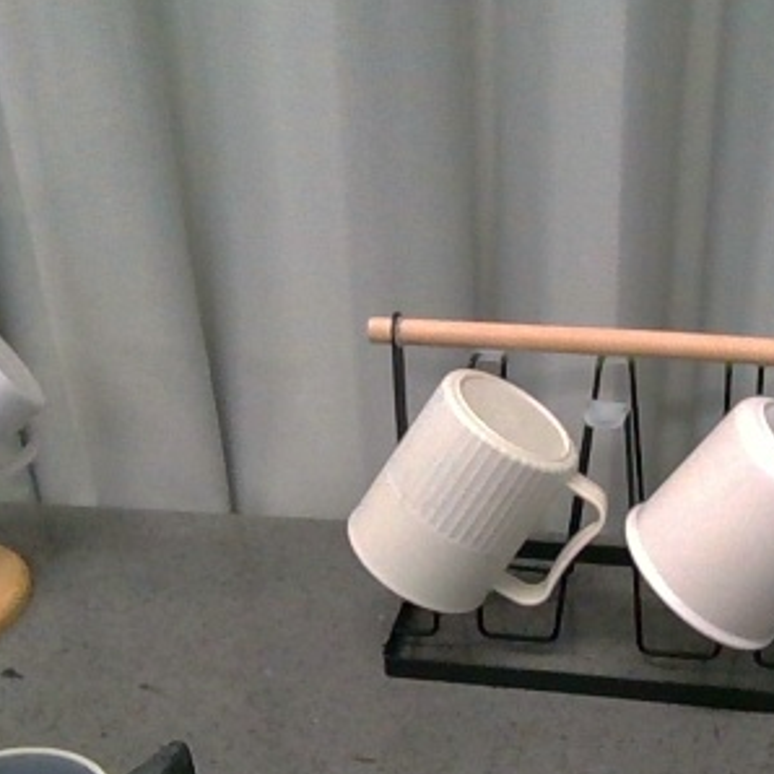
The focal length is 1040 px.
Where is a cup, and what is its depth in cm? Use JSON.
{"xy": [479, 471], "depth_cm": 47.3}
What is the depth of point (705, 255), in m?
0.639
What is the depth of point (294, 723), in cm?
52.7
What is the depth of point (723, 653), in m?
0.570
